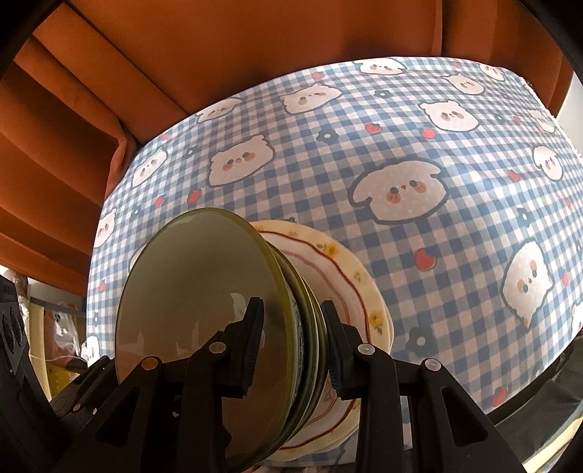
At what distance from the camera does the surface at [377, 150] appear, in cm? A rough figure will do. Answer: 24 centimeters
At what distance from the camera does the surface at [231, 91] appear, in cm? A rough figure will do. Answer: 36 centimeters
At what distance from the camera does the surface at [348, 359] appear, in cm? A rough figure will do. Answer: 7 centimeters
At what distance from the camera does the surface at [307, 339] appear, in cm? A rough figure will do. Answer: 9 centimeters
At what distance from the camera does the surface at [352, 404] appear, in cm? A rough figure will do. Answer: 12 centimeters
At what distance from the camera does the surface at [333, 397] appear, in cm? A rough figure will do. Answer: 12 centimeters
